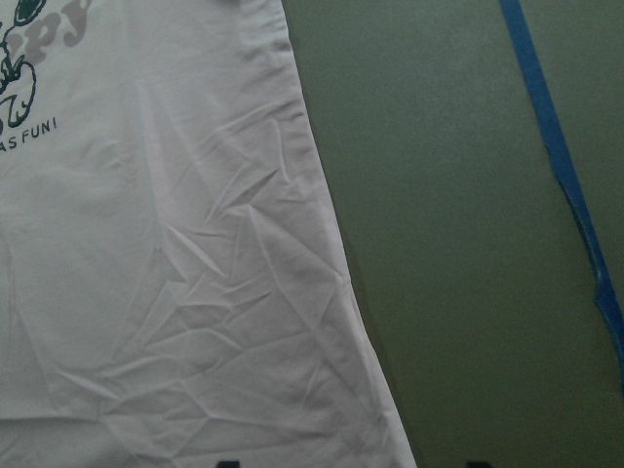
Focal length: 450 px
Measure pixel (109, 66) to pixel (353, 351), straight line. Answer in millimeters. No need to be exact.

270 mm

Of pixel (86, 105) and pixel (359, 287), which lies nearer to the camera?

pixel (359, 287)

Who is nearer to the camera, pixel (580, 155) or pixel (109, 66)?

pixel (580, 155)

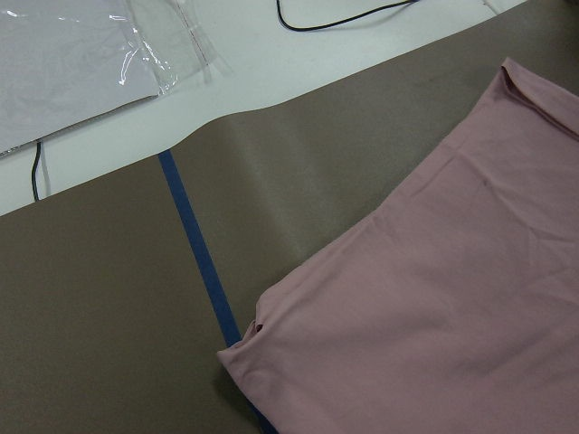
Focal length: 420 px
Measure pixel (31, 88) to pixel (412, 111), straight line. Answer in millimeters. No need to be exact.

443 mm

Of pixel (317, 15) and pixel (15, 390), which lies nearer to the camera?

pixel (15, 390)

Who is nearer to the camera, pixel (348, 78) or pixel (109, 238)?

pixel (109, 238)

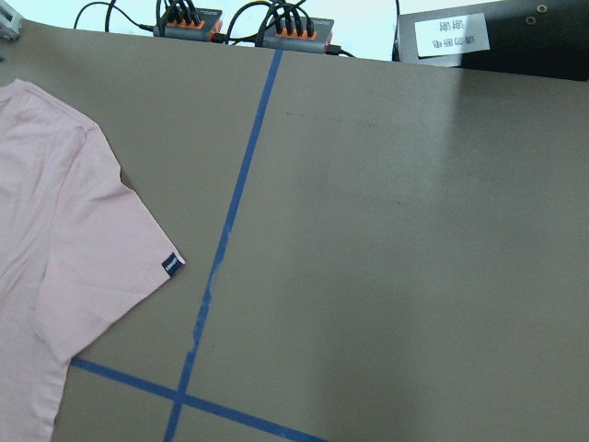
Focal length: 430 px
Measure pixel (467, 35) to pixel (414, 206), straight line. Answer in millimeters. No need to be exact.

228 mm

Of pixel (264, 184) and pixel (431, 345), which lies nearer to the camera?

pixel (431, 345)

Who is nearer to the camera, pixel (467, 35) or pixel (444, 409)?

pixel (444, 409)

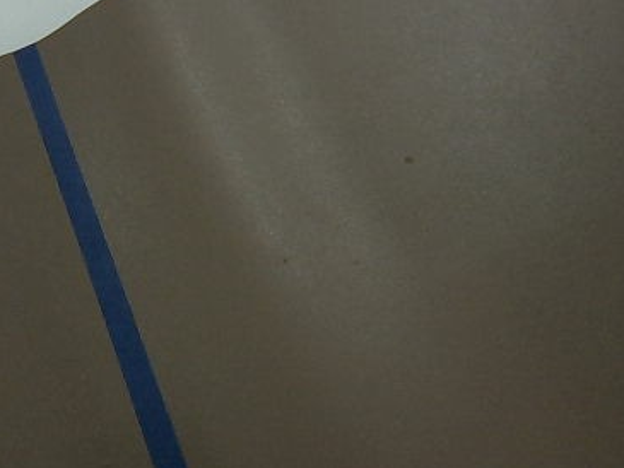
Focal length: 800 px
Measure pixel (366, 386) to pixel (553, 122), straight line. Answer in millimeters. No need to be exact.

124 mm

Who is nearer to the camera, pixel (366, 386) or pixel (320, 52)?

pixel (366, 386)

